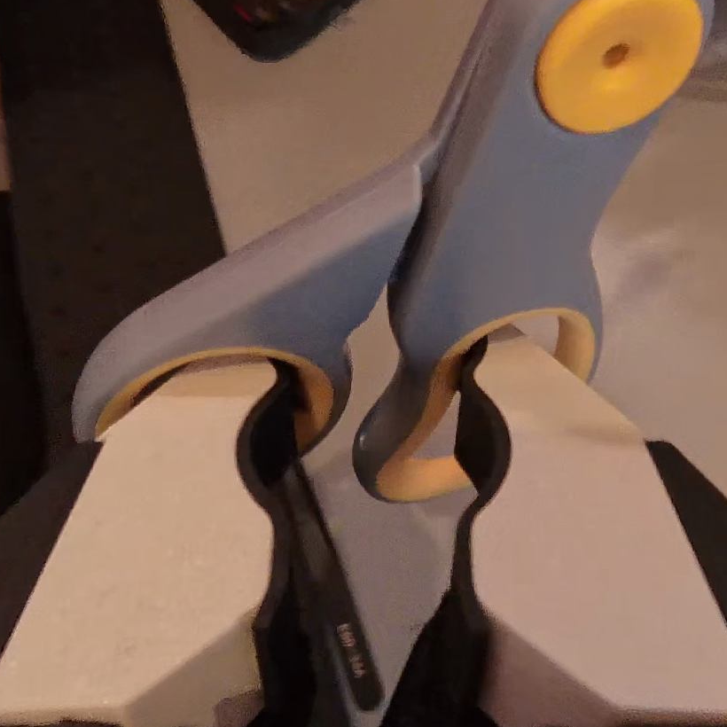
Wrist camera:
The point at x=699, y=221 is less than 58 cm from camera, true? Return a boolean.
True
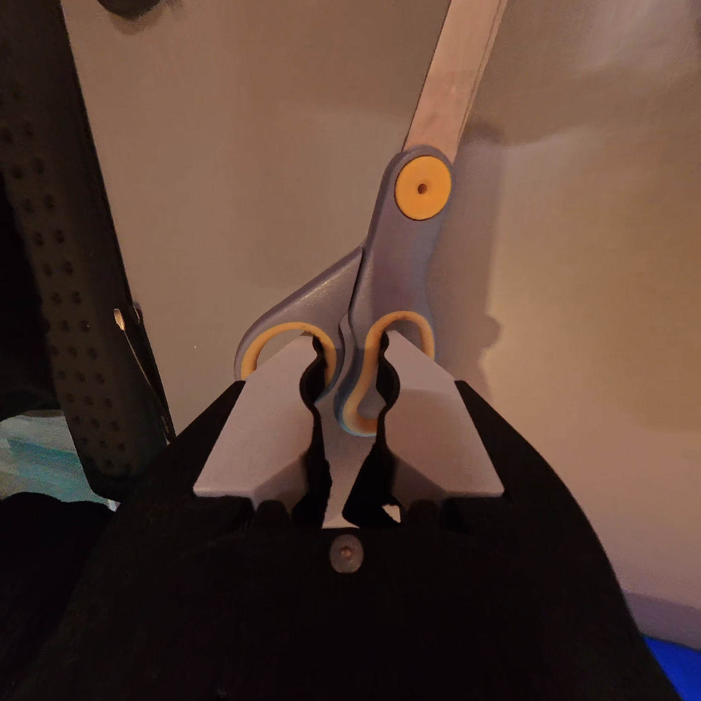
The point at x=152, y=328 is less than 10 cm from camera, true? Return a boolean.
False
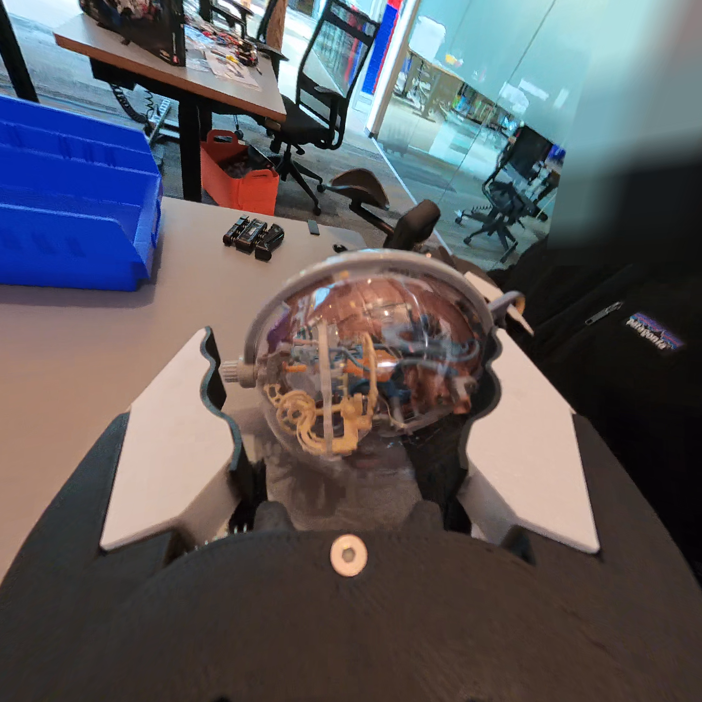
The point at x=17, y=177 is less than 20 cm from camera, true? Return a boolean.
False
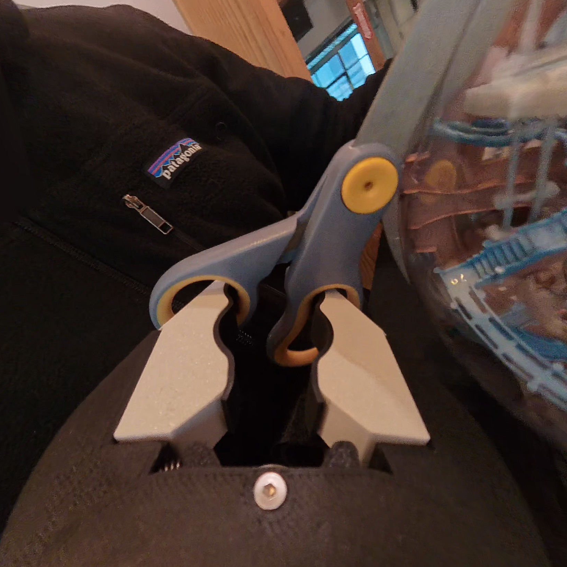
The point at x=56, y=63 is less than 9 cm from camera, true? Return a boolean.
False
